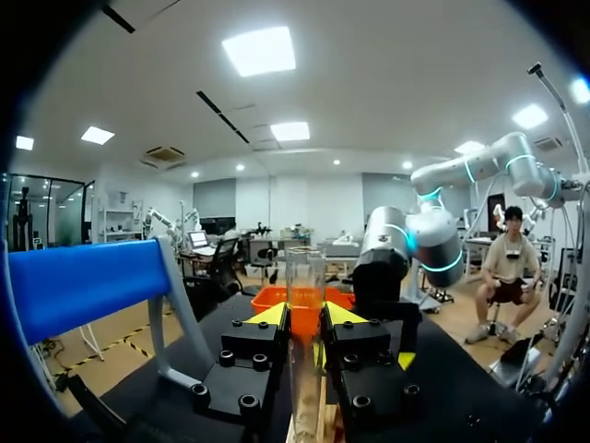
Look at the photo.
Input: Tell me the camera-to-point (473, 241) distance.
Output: roughly 2.34 metres
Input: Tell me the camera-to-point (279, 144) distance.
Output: roughly 3.53 metres
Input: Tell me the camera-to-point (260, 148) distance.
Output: roughly 3.66 metres
